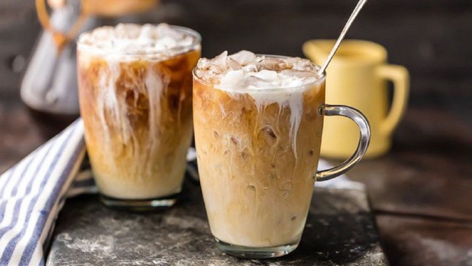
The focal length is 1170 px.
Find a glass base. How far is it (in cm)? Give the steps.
Location: (255, 250)
Edge pixels: (216, 245), (296, 248)
Apparent size = √((296 − 216)² + (248 − 245)²) = 80 px
Physical size ≈ 5.3 cm
Depth = focal length × physical size / apparent size = 1170 × 5.3 / 80 = 77.5 cm
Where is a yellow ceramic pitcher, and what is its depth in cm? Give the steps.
Location: (359, 93)
Edge pixels: (351, 39), (369, 156)
Apparent size = √((369 − 351)² + (156 − 39)²) = 118 px
Physical size ≈ 10.8 cm
Depth = focal length × physical size / apparent size = 1170 × 10.8 / 118 = 107.1 cm
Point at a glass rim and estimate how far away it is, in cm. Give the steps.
Location: (262, 90)
Edge pixels: (194, 79), (326, 76)
Apparent size = √((326 − 194)² + (79 − 76)²) = 132 px
Physical size ≈ 8.3 cm
Depth = focal length × physical size / apparent size = 1170 × 8.3 / 132 = 73.6 cm
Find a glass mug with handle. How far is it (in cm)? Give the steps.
Location: (262, 148)
Edge pixels: (259, 257), (265, 56)
Apparent size = √((265 − 259)² + (257 − 56)²) = 201 px
Physical size ≈ 13.1 cm
Depth = focal length × physical size / apparent size = 1170 × 13.1 / 201 = 76.3 cm
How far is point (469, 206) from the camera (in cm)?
95.2
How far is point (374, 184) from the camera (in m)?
1.00
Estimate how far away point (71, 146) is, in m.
0.89
